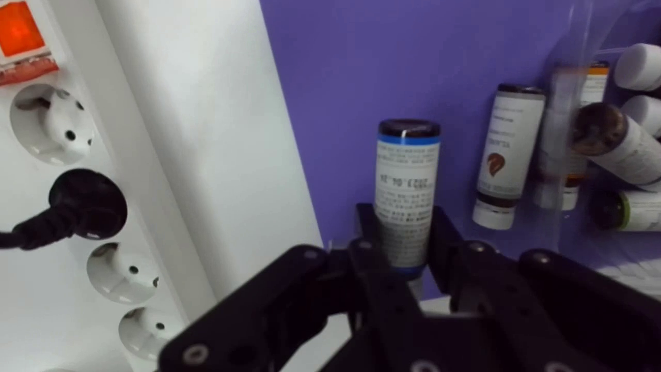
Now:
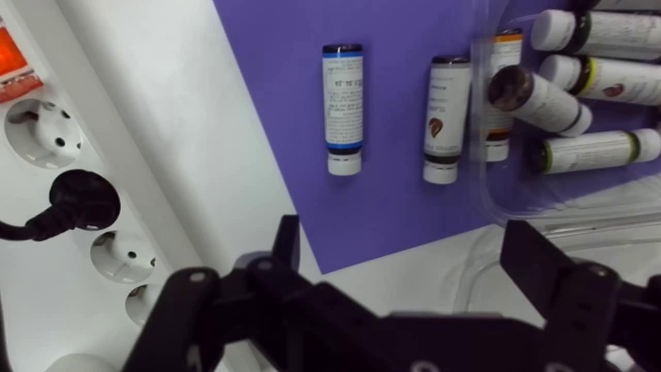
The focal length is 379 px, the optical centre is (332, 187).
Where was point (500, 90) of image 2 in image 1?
[584, 130]
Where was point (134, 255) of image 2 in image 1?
[136, 270]
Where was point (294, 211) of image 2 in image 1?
[319, 239]
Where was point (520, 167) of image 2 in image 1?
[583, 219]
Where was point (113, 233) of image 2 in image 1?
[116, 244]
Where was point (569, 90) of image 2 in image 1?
[657, 138]
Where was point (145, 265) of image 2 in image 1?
[147, 283]
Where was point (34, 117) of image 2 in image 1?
[46, 104]
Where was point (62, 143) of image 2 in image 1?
[72, 137]
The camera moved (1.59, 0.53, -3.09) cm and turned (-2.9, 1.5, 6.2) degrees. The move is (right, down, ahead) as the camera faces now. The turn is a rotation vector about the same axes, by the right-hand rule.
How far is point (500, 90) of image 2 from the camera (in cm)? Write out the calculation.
Same point in image 1: (584, 130)
Lens distortion: small
Without the rotation = (584, 130) rotated by (2.9, -1.5, -6.2) degrees = (564, 85)
Shift in x = 564 − 500 = 64 px
Pixels from centre = 564 − 332 = 232 px
Depth = (focal length × move right − pixels from centre × move ahead) ÷ shift = (379 × 1.59 − 232 × (-3.09)) ÷ 64 = (602.61 − (-716.88)) ÷ 64 = 1319.49 ÷ 64 = 20.6 cm
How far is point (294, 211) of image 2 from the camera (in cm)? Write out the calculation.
Same point in image 1: (319, 239)
Lens distortion: small
Without the rotation = (319, 239) rotated by (2.9, -1.5, -6.2) degrees = (314, 221)
Shift in x = 314 − 294 = 20 px
Pixels from centre = 314 − 332 = -18 px
Depth = (focal length × move right − pixels from centre × move ahead) ÷ shift = (379 × 1.59 − (-18) × (-3.09)) ÷ 20 = (602.61 − 55.62) ÷ 20 = 546.99 ÷ 20 = 27.3 cm
